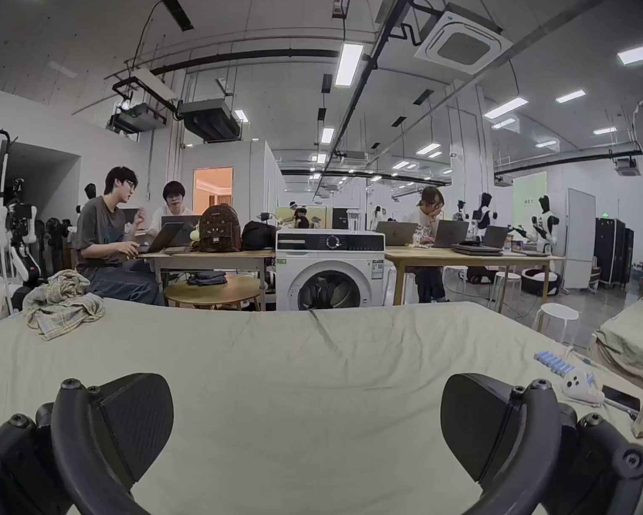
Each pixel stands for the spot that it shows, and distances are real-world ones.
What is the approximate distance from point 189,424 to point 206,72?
7.159 meters

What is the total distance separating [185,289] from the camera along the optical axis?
1507mm

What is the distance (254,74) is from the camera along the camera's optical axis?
503.8 centimetres

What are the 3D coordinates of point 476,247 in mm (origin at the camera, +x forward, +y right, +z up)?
(1339, 995, 64)

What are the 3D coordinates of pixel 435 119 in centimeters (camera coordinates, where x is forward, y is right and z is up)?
(601.7, 352.1, 416.8)

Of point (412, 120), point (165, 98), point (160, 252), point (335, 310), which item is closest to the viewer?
point (335, 310)

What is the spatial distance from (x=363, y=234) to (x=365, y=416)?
98.8 centimetres

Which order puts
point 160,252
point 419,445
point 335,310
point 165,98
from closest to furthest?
point 419,445, point 335,310, point 160,252, point 165,98

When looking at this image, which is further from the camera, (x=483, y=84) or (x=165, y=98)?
(x=483, y=84)

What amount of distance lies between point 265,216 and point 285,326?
75.07 inches

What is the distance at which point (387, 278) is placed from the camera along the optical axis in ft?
4.221

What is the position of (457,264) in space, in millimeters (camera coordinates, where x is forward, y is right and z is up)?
(1260, 793, -37)

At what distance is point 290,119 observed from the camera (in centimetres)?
696.8

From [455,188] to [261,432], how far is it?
22.840 feet

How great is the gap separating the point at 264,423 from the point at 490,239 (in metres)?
2.133

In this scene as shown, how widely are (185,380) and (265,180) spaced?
613.7 cm

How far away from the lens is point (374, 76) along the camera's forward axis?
5.218 m

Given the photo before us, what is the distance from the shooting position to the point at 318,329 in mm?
699

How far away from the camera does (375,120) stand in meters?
7.508

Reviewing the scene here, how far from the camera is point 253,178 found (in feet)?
18.677

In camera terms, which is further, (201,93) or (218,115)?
(201,93)

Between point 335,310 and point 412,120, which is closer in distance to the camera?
point 335,310

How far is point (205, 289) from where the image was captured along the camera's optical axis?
1.522 metres
